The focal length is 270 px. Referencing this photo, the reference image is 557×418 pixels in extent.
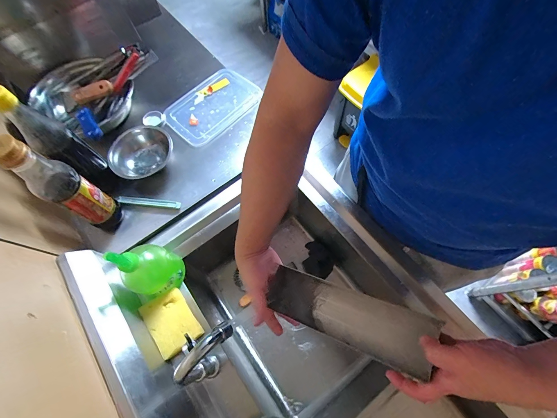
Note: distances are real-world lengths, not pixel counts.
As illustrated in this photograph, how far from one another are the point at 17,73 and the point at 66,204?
0.493 metres

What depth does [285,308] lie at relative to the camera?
0.453 meters

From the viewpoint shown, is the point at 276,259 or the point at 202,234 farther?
the point at 202,234

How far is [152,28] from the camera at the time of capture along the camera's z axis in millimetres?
752

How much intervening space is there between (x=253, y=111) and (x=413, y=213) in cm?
46.0

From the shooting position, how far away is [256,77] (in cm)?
176.3

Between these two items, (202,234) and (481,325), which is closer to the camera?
(202,234)

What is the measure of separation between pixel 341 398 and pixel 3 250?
2.097 feet

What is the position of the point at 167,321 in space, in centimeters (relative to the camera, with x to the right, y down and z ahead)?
(-19.1, 19.5, 45.9)

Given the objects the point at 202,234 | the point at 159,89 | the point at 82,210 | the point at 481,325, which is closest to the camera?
the point at 82,210

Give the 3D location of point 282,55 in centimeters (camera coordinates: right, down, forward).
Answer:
(0.5, -18.2, 31.5)

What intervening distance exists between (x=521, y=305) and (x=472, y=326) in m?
0.725

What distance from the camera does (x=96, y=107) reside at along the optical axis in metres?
0.603

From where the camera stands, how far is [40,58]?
0.633 m

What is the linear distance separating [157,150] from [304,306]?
1.509 feet

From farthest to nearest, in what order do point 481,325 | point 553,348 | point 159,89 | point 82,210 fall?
point 481,325 > point 159,89 > point 82,210 > point 553,348

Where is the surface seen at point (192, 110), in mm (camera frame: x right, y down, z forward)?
(-212, -243, 655)

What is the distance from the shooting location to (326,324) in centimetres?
43.1

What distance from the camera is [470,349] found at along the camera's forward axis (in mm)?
300

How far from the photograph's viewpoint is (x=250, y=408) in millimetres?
528

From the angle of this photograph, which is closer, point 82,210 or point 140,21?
point 82,210

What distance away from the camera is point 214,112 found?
2.142 feet

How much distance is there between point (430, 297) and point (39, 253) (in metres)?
0.763
